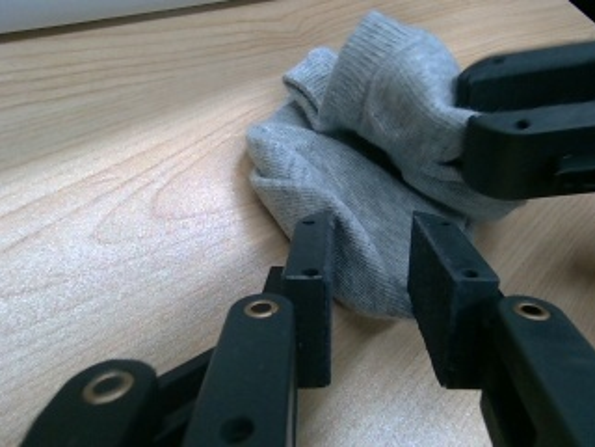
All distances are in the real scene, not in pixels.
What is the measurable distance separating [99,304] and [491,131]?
9.6 centimetres

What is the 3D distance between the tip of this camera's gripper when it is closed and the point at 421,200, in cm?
2.4

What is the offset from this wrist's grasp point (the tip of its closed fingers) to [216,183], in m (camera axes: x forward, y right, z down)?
(0.010, -0.043, -0.019)

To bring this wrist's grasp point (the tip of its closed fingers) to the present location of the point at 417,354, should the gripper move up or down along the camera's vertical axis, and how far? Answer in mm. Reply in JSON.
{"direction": "down", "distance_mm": 30}

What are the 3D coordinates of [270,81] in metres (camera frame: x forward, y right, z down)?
(0.155, -0.010, -0.054)

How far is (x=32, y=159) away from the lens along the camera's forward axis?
109 mm

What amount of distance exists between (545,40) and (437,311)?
1.005 ft

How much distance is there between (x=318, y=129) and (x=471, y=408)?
0.092m

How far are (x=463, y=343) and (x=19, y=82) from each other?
13.3 centimetres

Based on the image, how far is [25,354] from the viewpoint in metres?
0.086

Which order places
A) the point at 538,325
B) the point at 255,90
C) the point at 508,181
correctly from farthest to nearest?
the point at 255,90 → the point at 508,181 → the point at 538,325

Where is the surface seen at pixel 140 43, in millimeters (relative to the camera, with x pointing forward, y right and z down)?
(143, -53, -62)

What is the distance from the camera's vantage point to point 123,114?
12.5 cm

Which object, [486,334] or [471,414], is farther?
[471,414]

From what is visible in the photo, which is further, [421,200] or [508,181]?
[421,200]

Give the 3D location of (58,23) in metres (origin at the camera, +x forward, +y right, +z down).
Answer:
(0.129, -0.072, -0.061)

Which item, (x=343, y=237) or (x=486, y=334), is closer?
(x=486, y=334)

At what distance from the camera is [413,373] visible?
0.110 metres

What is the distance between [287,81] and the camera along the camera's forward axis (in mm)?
130

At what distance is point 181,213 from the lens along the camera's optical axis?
114mm

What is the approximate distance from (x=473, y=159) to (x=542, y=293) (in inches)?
3.23

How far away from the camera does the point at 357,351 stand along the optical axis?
10.8cm

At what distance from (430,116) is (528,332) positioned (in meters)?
0.064

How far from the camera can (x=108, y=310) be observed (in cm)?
9.5

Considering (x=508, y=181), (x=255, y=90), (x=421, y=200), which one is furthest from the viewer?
(x=255, y=90)

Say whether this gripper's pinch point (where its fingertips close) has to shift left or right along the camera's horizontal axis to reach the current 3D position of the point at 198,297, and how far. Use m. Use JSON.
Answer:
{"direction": "left", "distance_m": 0.044}

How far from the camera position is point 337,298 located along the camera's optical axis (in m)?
0.109
